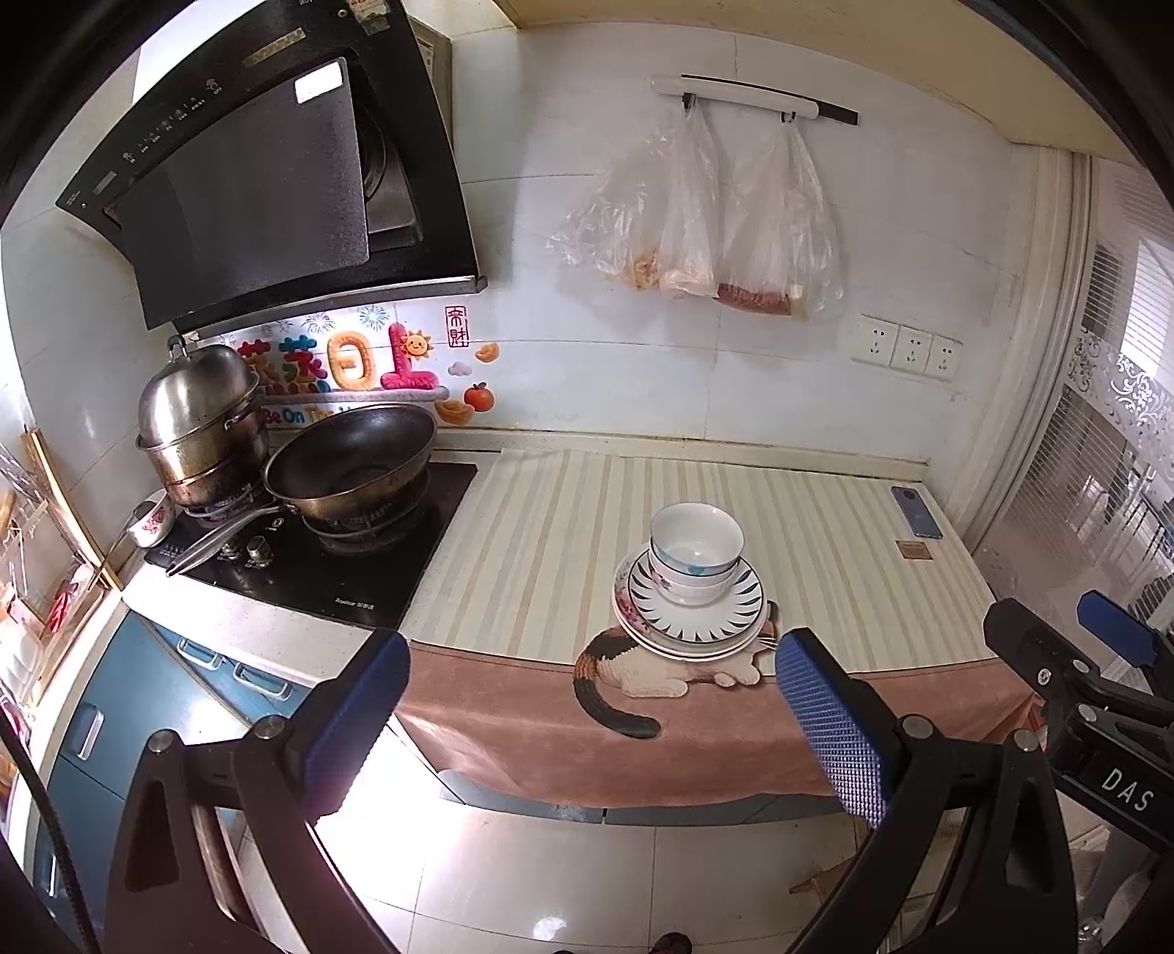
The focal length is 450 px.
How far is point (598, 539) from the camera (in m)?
0.703
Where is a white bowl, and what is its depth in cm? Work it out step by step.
Pixel: (695, 538)
Edges: (651, 539), (743, 539)
Size in pixels = 743 - 651 = 92 px
Actual size ≈ 11.4 cm
Distance from the camera = focal length * actual size / size in pixels = 450 * 11.4 / 92 = 55.8 cm
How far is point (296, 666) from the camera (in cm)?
48.8
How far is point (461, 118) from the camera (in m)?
0.511
